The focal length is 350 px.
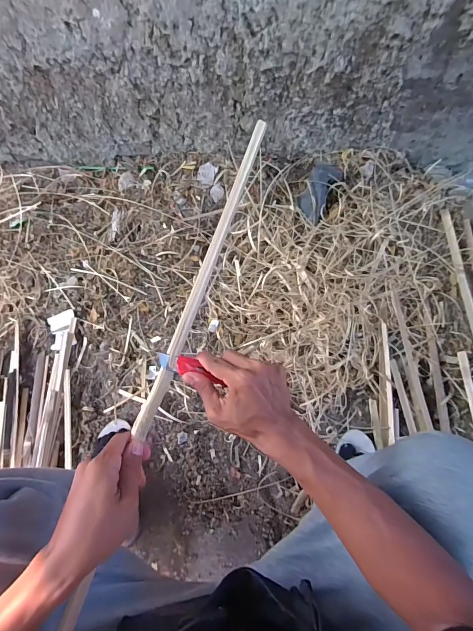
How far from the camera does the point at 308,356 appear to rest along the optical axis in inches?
35.10

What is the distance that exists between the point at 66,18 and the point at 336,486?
1062 millimetres

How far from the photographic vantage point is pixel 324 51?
2.823 feet

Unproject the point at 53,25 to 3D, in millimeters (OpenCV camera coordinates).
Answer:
(-416, -657, 801)

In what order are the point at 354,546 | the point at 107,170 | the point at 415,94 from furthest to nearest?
1. the point at 107,170
2. the point at 415,94
3. the point at 354,546

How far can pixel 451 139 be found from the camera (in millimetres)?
1105

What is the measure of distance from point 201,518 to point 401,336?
66.1 cm

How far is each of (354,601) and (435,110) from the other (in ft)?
3.930

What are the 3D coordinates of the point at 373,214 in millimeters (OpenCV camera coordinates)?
(402, -297, 1036)

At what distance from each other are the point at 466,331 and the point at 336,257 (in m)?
0.382

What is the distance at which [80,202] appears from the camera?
1094 millimetres

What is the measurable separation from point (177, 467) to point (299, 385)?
347 mm

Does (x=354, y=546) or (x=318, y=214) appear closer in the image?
(x=354, y=546)

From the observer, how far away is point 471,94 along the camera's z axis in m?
0.988

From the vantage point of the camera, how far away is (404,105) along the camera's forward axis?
1007mm

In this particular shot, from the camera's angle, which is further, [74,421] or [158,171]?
[158,171]

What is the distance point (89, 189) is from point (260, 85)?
593mm

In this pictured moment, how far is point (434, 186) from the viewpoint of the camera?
3.502 feet

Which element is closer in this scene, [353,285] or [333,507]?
[333,507]

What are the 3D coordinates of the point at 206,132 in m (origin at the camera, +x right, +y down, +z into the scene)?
(-0.088, -0.544, 1.049)

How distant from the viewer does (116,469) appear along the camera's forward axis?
352mm

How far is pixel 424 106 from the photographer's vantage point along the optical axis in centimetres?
101.2

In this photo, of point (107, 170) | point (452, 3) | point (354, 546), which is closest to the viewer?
point (354, 546)
